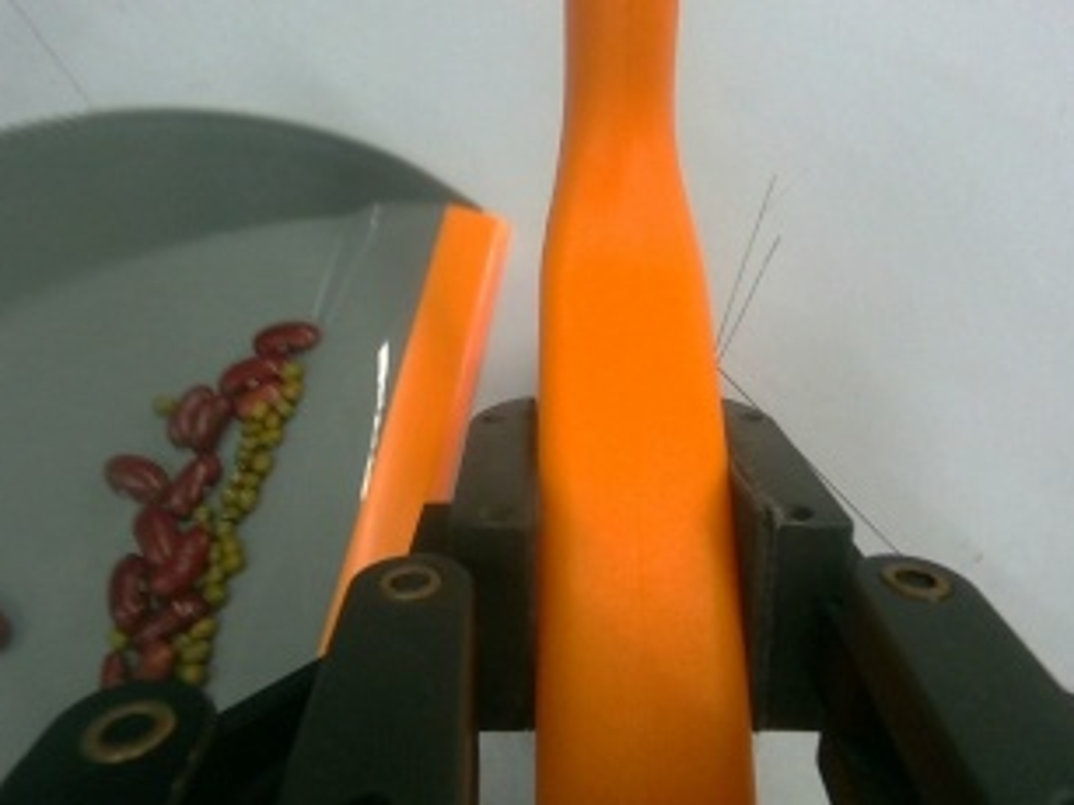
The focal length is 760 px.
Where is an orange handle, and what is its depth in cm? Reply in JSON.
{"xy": [645, 691], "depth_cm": 7.6}
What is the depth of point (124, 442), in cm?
17.8
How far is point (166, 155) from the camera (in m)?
0.186
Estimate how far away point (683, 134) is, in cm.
21.1
